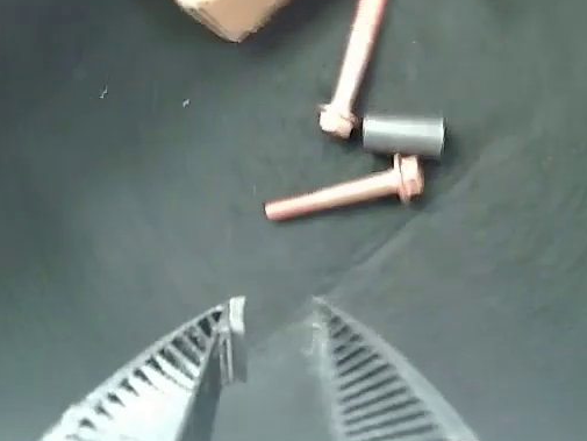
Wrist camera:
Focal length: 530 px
The spot at pixel (x=552, y=389) has a depth from the camera of 21.9 cm.
The distance from the camera to the sleeve at (x=401, y=135) comes out to 21.1 cm.
Out of the spot at pixel (x=530, y=376) and the spot at pixel (x=141, y=168), closest to the camera is the spot at pixel (x=530, y=376).
The 3D distance between the sleeve at (x=401, y=135) and the spot at pixel (x=552, y=389) comes to 12.0 cm.
